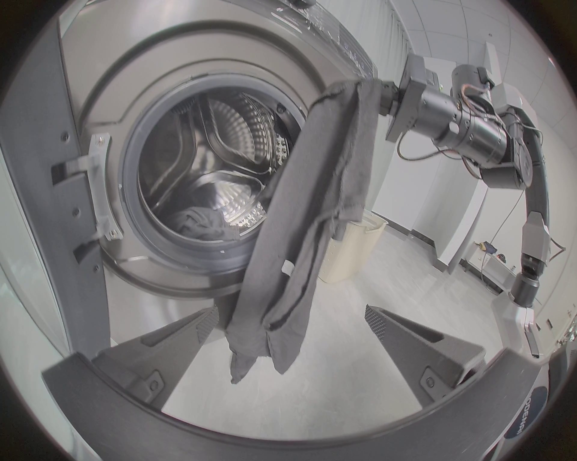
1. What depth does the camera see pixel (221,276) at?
Approximately 28.6 cm.
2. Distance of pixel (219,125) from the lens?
Approximately 38.6 cm.
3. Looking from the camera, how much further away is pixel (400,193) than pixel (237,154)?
Approximately 147.5 cm.
